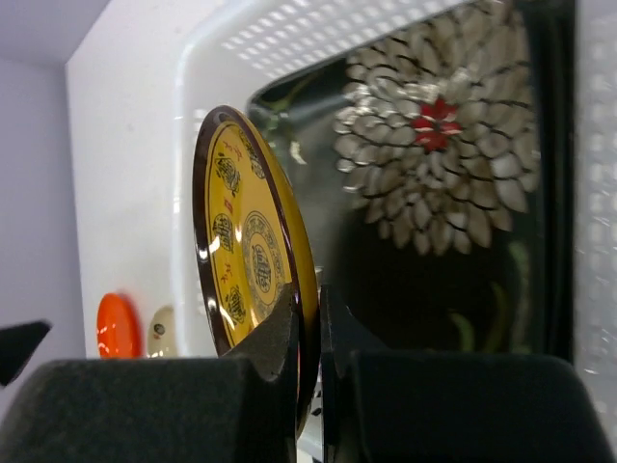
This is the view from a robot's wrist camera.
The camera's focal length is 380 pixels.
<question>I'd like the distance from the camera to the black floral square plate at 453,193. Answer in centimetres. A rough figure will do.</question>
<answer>The depth is 20 centimetres.</answer>
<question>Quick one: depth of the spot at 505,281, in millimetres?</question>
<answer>It's roughly 176 millimetres from the lens.</answer>
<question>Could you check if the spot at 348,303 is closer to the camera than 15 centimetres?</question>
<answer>No.</answer>
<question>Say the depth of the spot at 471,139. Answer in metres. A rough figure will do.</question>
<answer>It's about 0.19 metres away.</answer>
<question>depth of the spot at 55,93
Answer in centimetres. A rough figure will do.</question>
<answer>Looks like 84 centimetres.</answer>
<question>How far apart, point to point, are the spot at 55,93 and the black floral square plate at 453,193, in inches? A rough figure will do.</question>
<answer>It comes to 38 inches.</answer>
